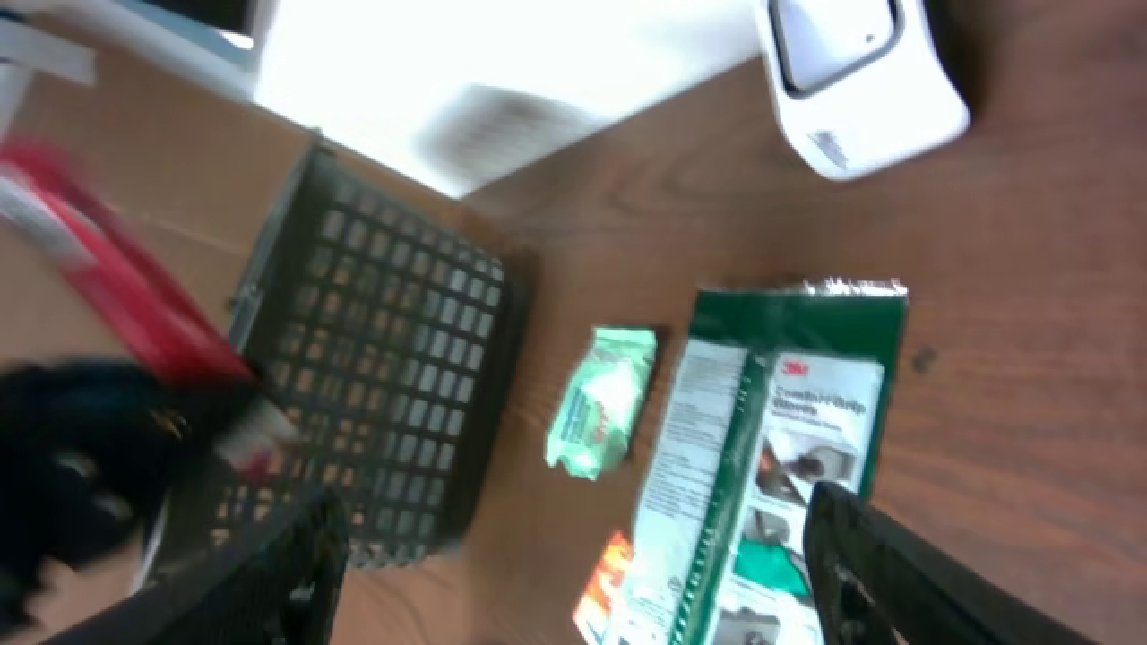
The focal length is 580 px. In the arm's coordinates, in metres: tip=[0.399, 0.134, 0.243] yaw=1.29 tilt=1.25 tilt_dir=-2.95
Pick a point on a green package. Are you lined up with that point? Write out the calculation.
Green package: pixel (586, 441)
Where the gripper would land if lowered vertically: (1097, 631)
Gap right in the image: about -0.269 m
Gap up in the image: about 0.151 m
Image right, in the arm's axes = (cos(yaw), sin(yaw)) = (cos(1.29), sin(1.29)) = (0.277, 0.961)
Image up, in the arm's axes = (-sin(yaw), cos(yaw)) = (-0.961, 0.277)
Move = gap right * image right + gap up * image up = -0.269 * (0.277, 0.961) + 0.151 * (-0.961, 0.277) = (-0.220, -0.217) m
Goal = tip + move = (0.399, 0.134) + (-0.220, -0.217) = (0.179, -0.083) m
Length of the move = sqrt((-0.220)^2 + (-0.217)^2) = 0.309 m
Lined up (within 0.02 m)? 0.309 >= 0.02, so no
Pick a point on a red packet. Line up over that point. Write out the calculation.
Red packet: pixel (603, 588)
Where the gripper would land if lowered vertically: (1097, 631)
Gap right in the image: about -0.250 m
Gap up in the image: about 0.039 m
Image right, in the arm's axes = (cos(yaw), sin(yaw)) = (cos(1.29), sin(1.29)) = (0.277, 0.961)
Image up, in the arm's axes = (-sin(yaw), cos(yaw)) = (-0.961, 0.277)
Move = gap right * image right + gap up * image up = -0.250 * (0.277, 0.961) + 0.039 * (-0.961, 0.277) = (-0.107, -0.229) m
Goal = tip + move = (0.399, 0.134) + (-0.107, -0.229) = (0.292, -0.095) m
Length of the move = sqrt((-0.107)^2 + (-0.229)^2) = 0.253 m
Lined up already (within 0.02 m)? 0.253 >= 0.02, so no
